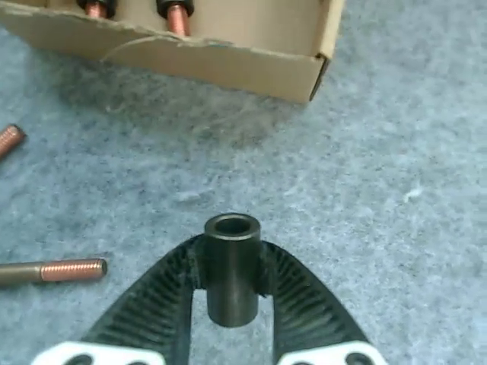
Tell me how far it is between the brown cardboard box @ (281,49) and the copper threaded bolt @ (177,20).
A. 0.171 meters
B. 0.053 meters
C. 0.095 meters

B

